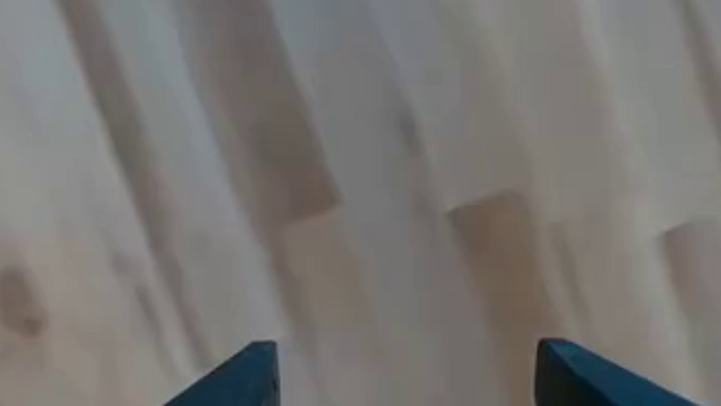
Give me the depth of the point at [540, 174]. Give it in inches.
12.6
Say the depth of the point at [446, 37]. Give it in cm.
31.5
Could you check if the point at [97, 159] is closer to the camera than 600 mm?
Yes.
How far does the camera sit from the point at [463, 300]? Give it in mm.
318
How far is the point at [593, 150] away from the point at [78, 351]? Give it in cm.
25.1
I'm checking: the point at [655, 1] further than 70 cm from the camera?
No.
